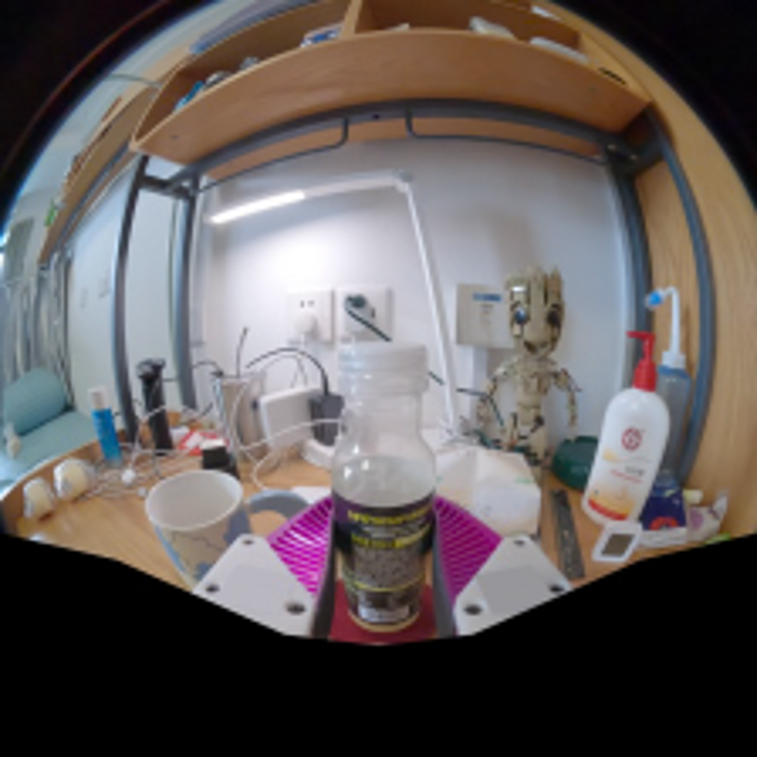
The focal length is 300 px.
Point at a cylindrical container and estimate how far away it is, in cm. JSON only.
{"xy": [383, 468], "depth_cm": 10.1}
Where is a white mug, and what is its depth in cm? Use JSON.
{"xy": [194, 515], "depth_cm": 19.5}
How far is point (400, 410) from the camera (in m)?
0.102
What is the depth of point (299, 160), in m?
0.423
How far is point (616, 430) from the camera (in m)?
0.206
